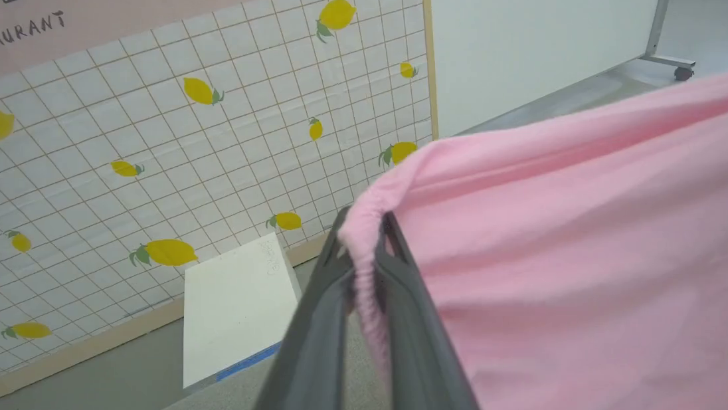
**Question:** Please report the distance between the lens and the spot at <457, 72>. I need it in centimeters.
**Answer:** The camera is 96.6 cm from the spot at <457, 72>.

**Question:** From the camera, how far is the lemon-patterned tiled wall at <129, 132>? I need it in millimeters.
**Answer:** Somewhere near 538 mm.

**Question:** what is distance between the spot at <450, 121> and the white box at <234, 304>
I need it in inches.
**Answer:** It comes to 32.5 in.

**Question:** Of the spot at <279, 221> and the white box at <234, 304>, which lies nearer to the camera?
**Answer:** It's the white box at <234, 304>.

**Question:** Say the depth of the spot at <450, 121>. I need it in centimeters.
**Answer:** It's roughly 105.5 cm from the lens.

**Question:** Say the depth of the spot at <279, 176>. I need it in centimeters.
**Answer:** Roughly 70.9 cm from the viewpoint.

